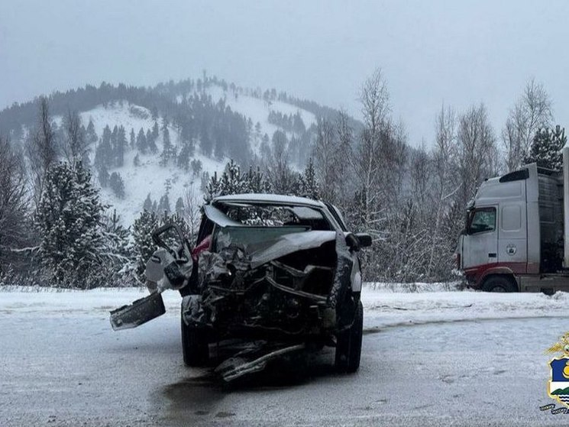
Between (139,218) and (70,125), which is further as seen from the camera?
(70,125)

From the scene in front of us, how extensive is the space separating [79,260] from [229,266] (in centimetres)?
2604

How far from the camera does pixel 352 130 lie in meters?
38.7

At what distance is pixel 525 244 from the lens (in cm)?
1376

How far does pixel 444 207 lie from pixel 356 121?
26.8 feet

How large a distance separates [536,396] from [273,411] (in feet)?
7.43

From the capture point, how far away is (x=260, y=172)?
37343 millimetres

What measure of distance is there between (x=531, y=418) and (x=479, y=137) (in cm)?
4145

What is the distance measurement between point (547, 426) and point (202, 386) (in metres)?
2.87

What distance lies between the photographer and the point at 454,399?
15.0 ft

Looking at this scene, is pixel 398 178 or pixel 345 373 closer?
pixel 345 373

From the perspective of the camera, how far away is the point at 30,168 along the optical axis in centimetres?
4880

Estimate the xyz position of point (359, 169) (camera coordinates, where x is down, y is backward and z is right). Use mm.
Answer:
(-2698, -34003, 4640)

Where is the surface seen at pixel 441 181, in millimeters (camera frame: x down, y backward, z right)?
(-2317, -39632, 11365)

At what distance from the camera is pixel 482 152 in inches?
1640

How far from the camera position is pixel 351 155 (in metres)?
35.7

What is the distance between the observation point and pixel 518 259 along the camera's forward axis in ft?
45.6

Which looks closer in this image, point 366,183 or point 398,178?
point 366,183

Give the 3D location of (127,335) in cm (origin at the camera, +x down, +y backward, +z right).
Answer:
(169, -758, -217)

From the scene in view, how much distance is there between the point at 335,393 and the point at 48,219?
2751 centimetres

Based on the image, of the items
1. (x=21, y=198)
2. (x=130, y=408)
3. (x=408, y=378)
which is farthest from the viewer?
(x=21, y=198)

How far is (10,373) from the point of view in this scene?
5.45m

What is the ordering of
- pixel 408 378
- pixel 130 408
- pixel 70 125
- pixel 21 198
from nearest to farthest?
pixel 130 408
pixel 408 378
pixel 21 198
pixel 70 125
